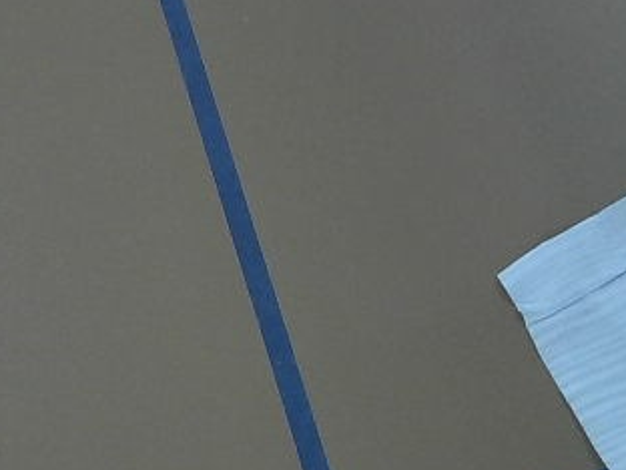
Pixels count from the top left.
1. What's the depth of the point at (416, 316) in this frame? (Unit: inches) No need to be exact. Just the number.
15
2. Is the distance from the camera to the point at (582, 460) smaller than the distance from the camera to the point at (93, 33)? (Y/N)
Y
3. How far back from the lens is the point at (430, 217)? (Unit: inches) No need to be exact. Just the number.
15
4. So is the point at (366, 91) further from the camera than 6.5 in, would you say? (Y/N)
Y
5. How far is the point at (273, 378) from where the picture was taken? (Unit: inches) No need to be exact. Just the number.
15
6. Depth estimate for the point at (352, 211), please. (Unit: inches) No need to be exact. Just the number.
15
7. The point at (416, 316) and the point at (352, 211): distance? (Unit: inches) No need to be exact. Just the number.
2
